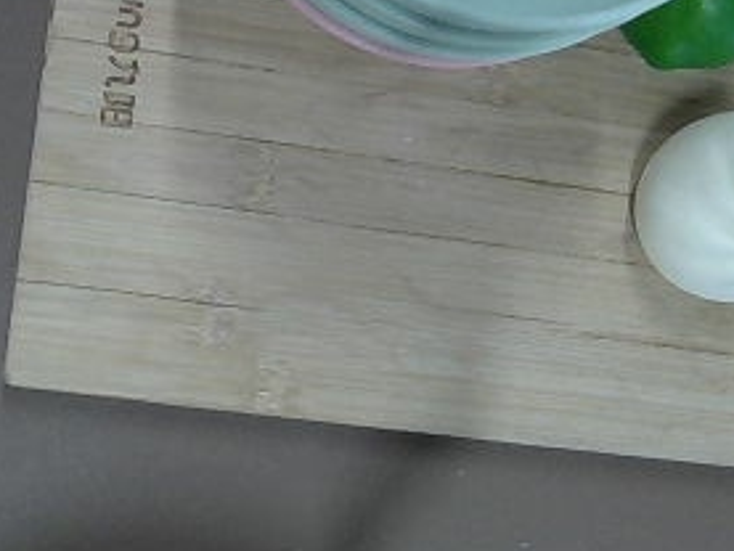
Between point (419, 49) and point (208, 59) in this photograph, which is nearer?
point (419, 49)

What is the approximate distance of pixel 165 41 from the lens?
370mm

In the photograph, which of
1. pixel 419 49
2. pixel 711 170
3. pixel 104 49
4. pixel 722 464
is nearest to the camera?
pixel 419 49

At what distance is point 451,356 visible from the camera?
1.321ft

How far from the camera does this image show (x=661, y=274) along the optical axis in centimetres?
41.7

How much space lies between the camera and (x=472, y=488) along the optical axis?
0.425 meters

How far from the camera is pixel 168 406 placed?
0.396 metres

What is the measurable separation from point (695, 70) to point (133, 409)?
0.697ft

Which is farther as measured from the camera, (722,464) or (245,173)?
(722,464)

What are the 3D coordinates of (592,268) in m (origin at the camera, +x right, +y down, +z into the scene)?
(0.072, -0.002, 0.411)

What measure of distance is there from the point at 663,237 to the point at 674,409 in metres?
0.063

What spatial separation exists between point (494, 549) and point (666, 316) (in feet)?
0.319

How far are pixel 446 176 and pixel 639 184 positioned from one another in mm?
62

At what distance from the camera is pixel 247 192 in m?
0.381

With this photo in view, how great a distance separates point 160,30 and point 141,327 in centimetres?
9.2

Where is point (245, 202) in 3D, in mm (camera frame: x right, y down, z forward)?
(-38, -23, 381)

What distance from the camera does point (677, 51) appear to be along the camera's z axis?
1.243ft

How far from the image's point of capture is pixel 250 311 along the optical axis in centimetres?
38.5

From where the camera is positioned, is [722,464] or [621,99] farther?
[722,464]

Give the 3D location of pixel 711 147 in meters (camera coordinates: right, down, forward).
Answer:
(0.104, -0.039, 0.392)

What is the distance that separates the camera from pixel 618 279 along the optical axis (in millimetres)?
414

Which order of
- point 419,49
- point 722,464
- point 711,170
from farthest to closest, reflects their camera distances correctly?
point 722,464 > point 711,170 > point 419,49

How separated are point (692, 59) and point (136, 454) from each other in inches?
8.31
